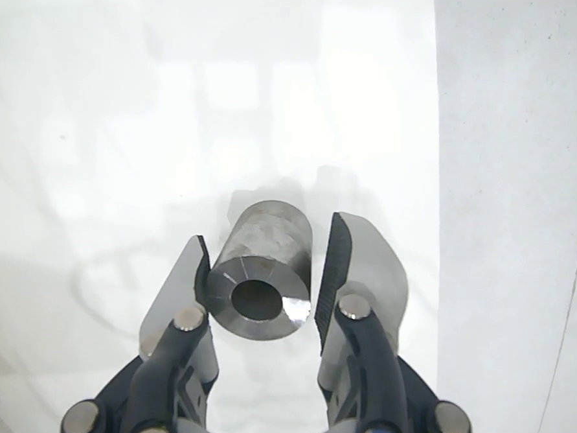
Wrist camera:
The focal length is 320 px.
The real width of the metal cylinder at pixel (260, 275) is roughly 32 mm.
